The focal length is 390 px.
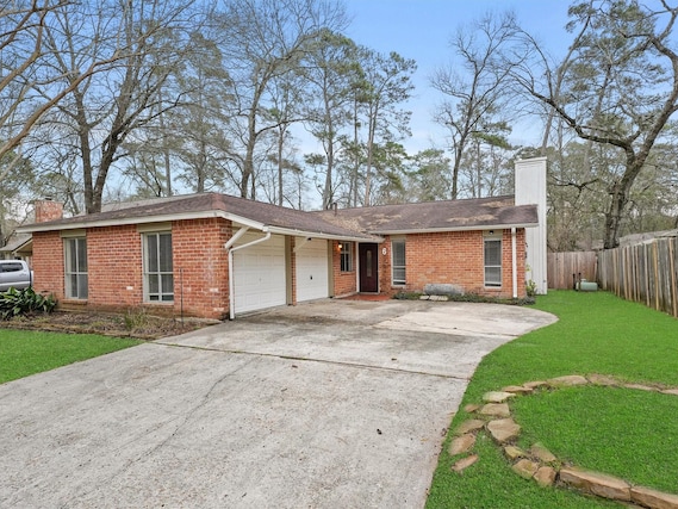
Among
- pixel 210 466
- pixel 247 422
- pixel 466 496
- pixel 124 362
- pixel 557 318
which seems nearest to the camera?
pixel 466 496

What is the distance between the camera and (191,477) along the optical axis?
2.65 meters

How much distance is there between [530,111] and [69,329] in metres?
19.1

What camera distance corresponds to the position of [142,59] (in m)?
12.3

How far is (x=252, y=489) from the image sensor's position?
250 centimetres

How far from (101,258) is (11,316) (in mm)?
2269

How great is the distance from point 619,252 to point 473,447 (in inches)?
496

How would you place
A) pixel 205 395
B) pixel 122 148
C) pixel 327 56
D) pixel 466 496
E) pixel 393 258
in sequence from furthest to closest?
1. pixel 327 56
2. pixel 122 148
3. pixel 393 258
4. pixel 205 395
5. pixel 466 496

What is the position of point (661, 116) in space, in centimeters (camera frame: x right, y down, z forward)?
(1249, -534, 1514)

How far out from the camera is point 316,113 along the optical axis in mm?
21773

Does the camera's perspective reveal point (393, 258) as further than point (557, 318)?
Yes

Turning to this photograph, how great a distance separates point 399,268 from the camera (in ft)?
46.1

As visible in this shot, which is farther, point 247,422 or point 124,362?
point 124,362

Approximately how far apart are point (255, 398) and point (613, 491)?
3.02 m

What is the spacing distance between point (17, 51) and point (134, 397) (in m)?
9.40

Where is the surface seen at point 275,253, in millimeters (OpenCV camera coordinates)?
(-1680, -30, 10477)

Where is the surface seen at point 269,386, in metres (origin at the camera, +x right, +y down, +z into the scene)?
(-0.76, 1.46, 4.35)

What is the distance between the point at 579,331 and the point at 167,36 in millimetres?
11406

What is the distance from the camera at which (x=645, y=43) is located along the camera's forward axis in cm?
1540

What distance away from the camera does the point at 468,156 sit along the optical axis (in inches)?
1028

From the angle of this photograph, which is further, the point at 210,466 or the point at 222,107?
the point at 222,107

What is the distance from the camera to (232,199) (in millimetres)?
10616

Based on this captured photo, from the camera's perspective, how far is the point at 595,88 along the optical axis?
18.2m
